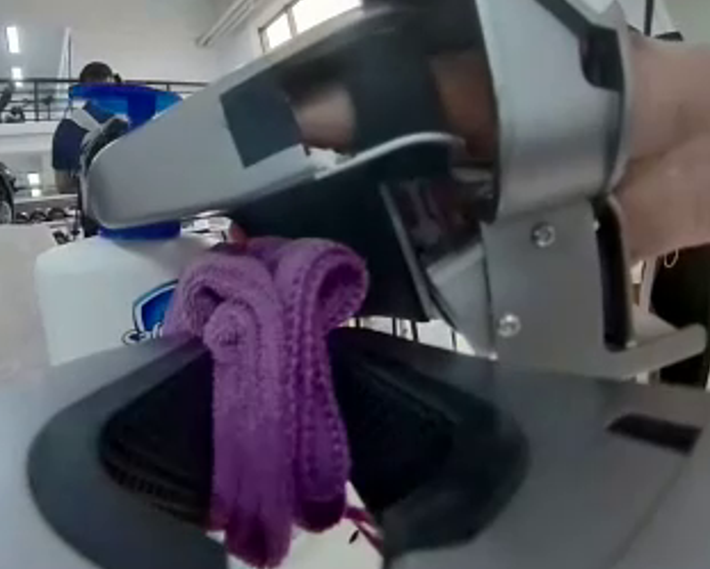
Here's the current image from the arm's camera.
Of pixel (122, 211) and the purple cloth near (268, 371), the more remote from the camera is pixel (122, 211).
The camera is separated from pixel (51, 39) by 3.30 metres.
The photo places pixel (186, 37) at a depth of 4.84 metres.
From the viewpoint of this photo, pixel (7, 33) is 2.70 metres away.
